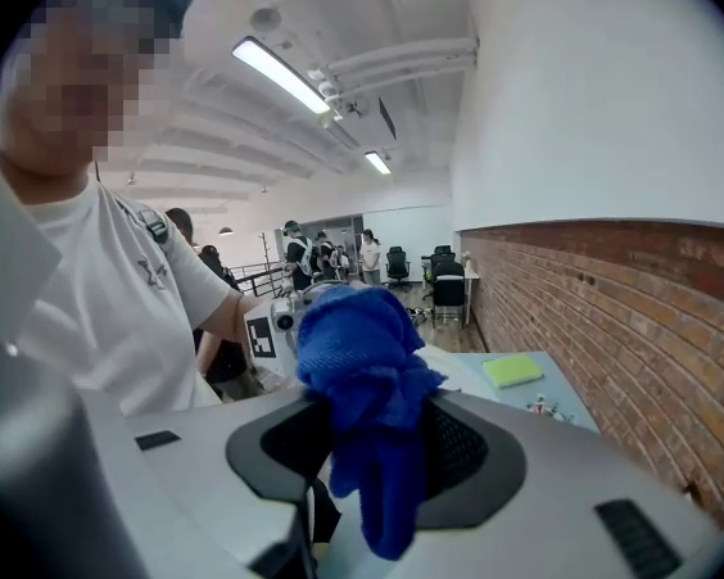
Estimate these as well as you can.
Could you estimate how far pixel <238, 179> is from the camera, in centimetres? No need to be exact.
450 cm
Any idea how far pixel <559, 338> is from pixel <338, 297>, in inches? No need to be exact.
45 in
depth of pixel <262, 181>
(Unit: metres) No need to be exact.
5.17 m
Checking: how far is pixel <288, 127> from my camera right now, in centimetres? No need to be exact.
269 cm
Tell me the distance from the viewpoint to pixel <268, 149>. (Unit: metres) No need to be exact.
3.57 m
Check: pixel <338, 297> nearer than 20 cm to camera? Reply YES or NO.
YES
